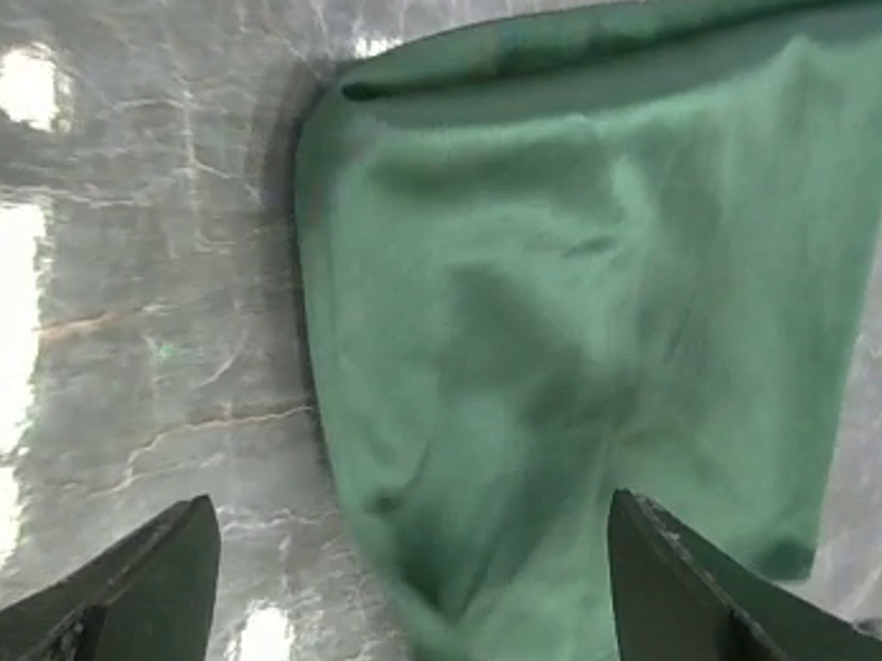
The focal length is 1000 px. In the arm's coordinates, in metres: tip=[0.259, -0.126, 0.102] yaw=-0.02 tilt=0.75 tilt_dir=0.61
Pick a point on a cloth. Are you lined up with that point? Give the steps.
Cloth: pixel (585, 222)
Where the gripper would land if lowered vertically: (149, 319)
Offset right in the image ≈ 0.124 m
Offset up in the image ≈ 0.001 m
Image right, in the arm's axes = (cos(yaw), sin(yaw)) = (cos(-0.02), sin(-0.02)) = (1.000, -0.020)
Image up, in the arm's axes = (-sin(yaw), cos(yaw)) = (0.020, 1.000)
Move = offset right × image right + offset up × image up = 0.124 × (1.000, -0.020) + 0.001 × (0.020, 1.000) = (0.124, -0.001) m
Target = tip + move = (0.259, -0.126) + (0.124, -0.001) = (0.383, -0.127) m
Length of the move = √(0.124² + (-0.001)²) = 0.124 m
Lined up (within 0.02 m)? 0.124 ≥ 0.02, so no
